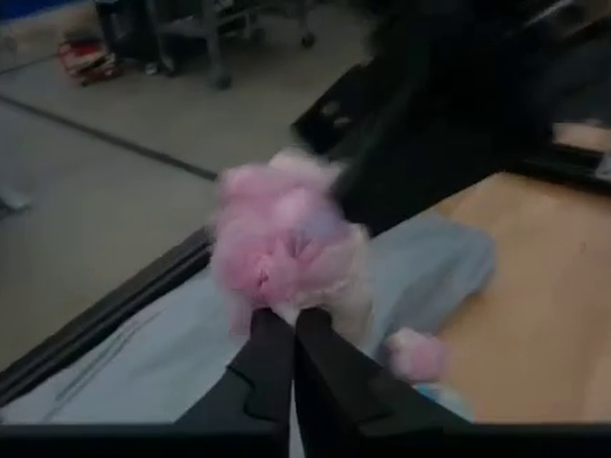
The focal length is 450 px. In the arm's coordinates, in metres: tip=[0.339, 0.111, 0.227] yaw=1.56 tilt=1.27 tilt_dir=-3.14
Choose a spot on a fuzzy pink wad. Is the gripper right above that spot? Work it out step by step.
Fuzzy pink wad: at (285, 240)
Spot straight below the gripper: below the picture
Gap right in the picture ≈ -0.002 m
Gap up in the picture ≈ 0.021 m
Picture right, in the arm's axes = (cos(yaw), sin(yaw)) = (cos(1.56), sin(1.56)) = (0.011, 1.000)
Picture up, in the arm's axes = (-sin(yaw), cos(yaw)) = (-1.000, 0.011)
Move = gap right × picture right + gap up × picture up = -0.002 × (0.011, 1.000) + 0.021 × (-1.000, 0.011) = (-0.021, -0.002) m
Goal = tip + move = (0.339, 0.111) + (-0.021, -0.002) = (0.318, 0.109) m
Length of the move = √((-0.021)² + (-0.002)²) = 0.021 m
Lined up (within 0.02 m)? 0.021 ≥ 0.02, so no
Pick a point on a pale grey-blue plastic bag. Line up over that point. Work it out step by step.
Pale grey-blue plastic bag: at (154, 348)
Spot straight below the gripper: below the picture
Gap right in the picture ≈ -0.109 m
Gap up in the picture ≈ 0.188 m
Picture right, in the arm's axes = (cos(yaw), sin(yaw)) = (cos(1.56), sin(1.56)) = (0.011, 1.000)
Picture up, in the arm's axes = (-sin(yaw), cos(yaw)) = (-1.000, 0.011)
Move = gap right × picture right + gap up × picture up = -0.109 × (0.011, 1.000) + 0.188 × (-1.000, 0.011) = (-0.189, -0.107) m
Goal = tip + move = (0.339, 0.111) + (-0.189, -0.107) = (0.150, 0.004) m
Length of the move = √((-0.189)² + (-0.107)²) = 0.217 m
Lined up before the move (within 0.02 m)? 0.217 ≥ 0.02, so no
